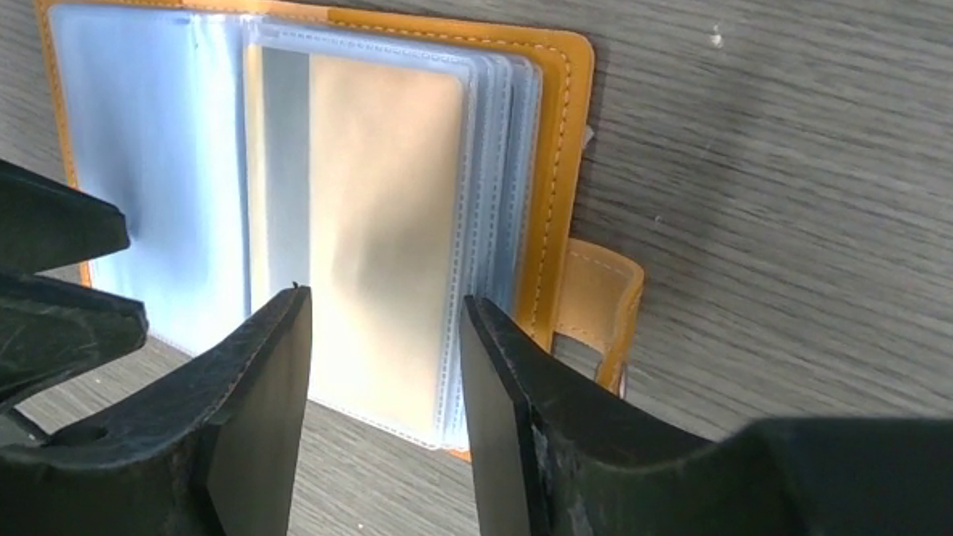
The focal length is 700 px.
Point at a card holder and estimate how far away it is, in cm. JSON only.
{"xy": [330, 148], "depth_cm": 15.4}
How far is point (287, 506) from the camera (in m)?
0.120
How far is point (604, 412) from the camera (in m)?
0.082
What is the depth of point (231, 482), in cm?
7.8
